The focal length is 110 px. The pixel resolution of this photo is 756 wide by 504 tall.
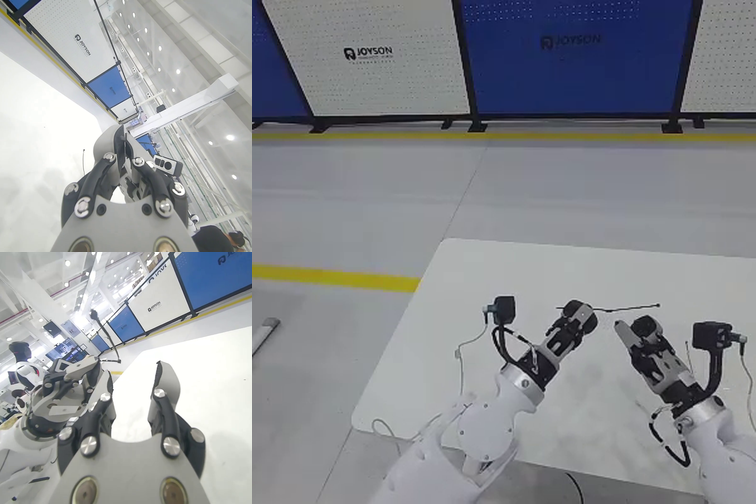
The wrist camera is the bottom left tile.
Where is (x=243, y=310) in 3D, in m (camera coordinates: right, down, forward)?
(1.516, -0.876, 1.218)

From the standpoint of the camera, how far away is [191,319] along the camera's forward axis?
6.286ft

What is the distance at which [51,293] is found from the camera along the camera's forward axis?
5.178m

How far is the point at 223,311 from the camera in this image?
146.9cm

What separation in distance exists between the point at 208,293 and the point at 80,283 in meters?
5.921

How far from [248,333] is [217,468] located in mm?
369

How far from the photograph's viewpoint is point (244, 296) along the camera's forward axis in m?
1.359

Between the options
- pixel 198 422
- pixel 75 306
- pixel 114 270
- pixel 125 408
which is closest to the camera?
pixel 198 422

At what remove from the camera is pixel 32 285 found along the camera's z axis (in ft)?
13.340

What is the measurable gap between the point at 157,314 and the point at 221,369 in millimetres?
2578

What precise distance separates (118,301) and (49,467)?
20.871 feet

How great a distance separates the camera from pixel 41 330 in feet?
17.669

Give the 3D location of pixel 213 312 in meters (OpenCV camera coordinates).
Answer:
(1.445, -1.075, 1.600)

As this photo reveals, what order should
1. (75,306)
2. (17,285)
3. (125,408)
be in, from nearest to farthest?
(125,408), (17,285), (75,306)

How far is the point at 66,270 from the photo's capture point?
183.16 inches

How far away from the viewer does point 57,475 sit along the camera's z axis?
1543mm

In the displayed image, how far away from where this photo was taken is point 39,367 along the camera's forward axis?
1.434 metres

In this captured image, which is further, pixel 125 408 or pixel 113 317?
pixel 113 317

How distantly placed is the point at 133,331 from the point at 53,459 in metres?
3.315

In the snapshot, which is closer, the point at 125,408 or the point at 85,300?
the point at 125,408

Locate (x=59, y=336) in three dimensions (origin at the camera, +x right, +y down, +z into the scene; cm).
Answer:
(-279.7, -181.0, 471.9)

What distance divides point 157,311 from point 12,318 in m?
6.365
